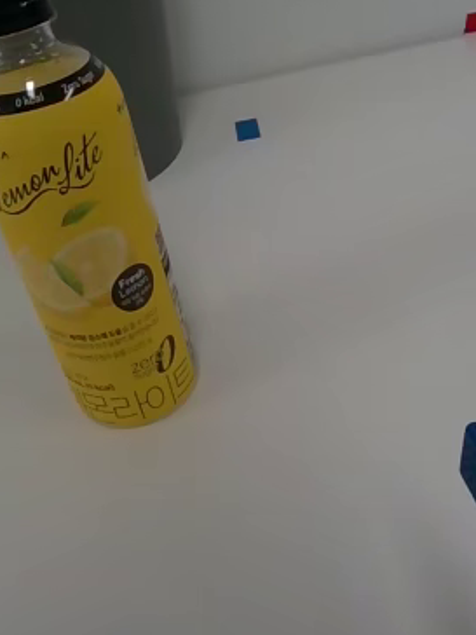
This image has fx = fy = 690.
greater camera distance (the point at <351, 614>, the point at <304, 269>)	The point at <304, 269>
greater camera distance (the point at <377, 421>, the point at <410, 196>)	The point at <410, 196>
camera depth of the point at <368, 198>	18 inches
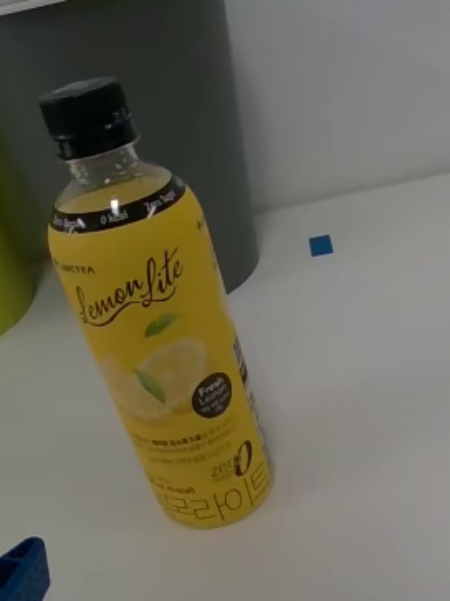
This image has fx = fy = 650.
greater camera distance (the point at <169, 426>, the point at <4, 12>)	The point at <4, 12>
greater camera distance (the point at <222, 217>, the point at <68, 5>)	The point at <222, 217>
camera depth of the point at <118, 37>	16 inches
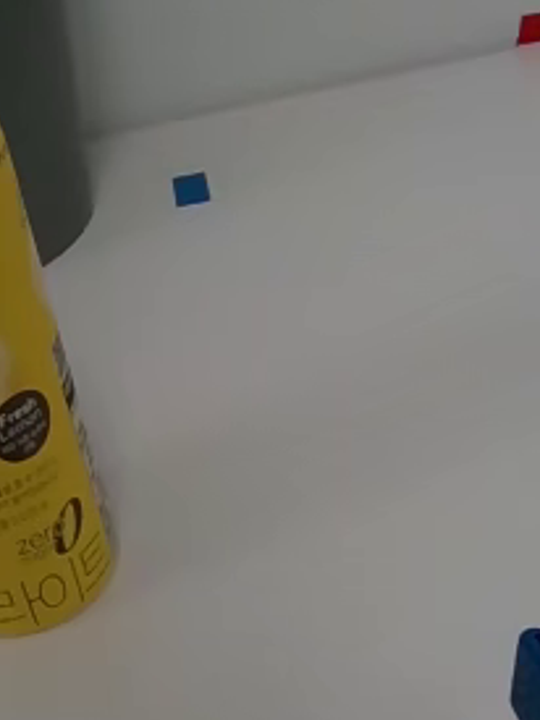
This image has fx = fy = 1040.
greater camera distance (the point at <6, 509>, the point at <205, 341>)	The point at <205, 341>
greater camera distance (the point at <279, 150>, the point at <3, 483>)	The point at <279, 150>
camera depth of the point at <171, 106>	26 inches
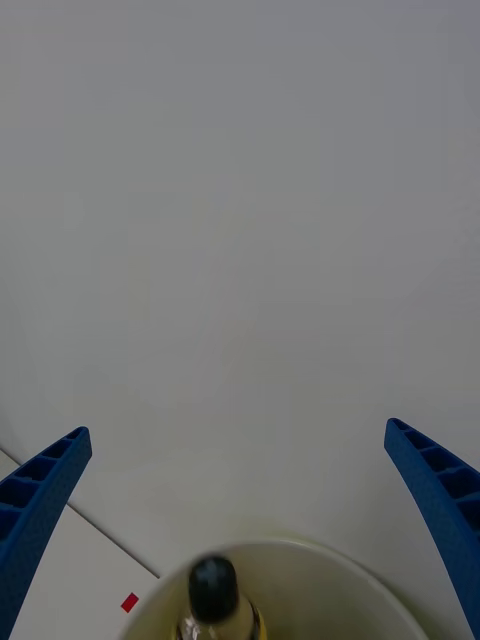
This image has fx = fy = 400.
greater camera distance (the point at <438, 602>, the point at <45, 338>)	The point at <45, 338>
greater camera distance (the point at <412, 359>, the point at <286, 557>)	The point at <286, 557>
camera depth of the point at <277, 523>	12 inches
